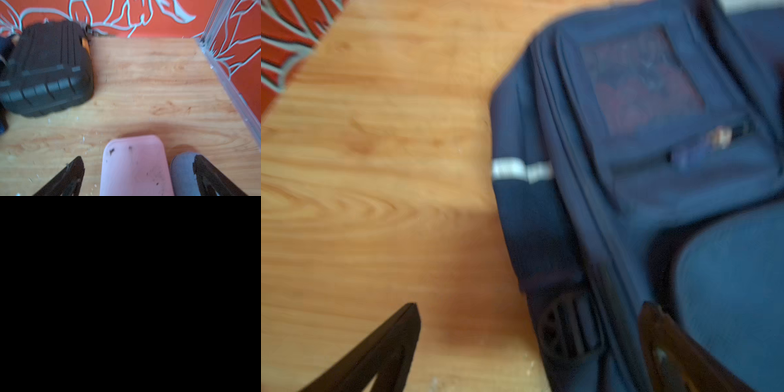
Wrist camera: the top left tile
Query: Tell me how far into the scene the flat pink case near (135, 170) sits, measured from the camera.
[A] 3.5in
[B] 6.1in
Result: [B]
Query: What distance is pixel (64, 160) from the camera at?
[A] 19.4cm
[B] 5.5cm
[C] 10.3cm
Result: [A]
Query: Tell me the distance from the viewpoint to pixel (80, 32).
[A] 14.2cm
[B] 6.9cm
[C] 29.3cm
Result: [C]
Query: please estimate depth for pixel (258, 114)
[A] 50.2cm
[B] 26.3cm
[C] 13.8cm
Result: [B]
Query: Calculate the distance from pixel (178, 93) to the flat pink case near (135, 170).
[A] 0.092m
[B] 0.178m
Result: [B]
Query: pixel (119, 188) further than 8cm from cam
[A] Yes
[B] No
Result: [A]
